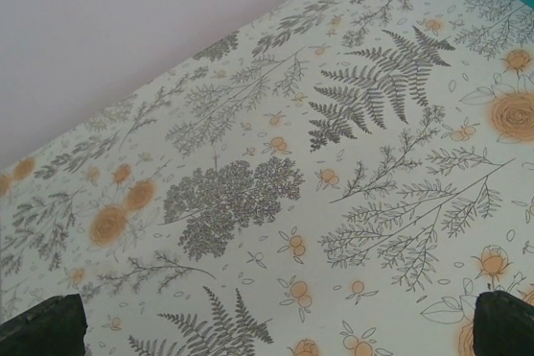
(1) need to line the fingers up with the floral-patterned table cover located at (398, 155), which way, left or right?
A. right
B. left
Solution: A
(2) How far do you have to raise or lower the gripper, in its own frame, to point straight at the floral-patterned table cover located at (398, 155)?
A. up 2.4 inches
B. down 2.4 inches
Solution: B
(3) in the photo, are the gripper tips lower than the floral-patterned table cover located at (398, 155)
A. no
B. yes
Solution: B
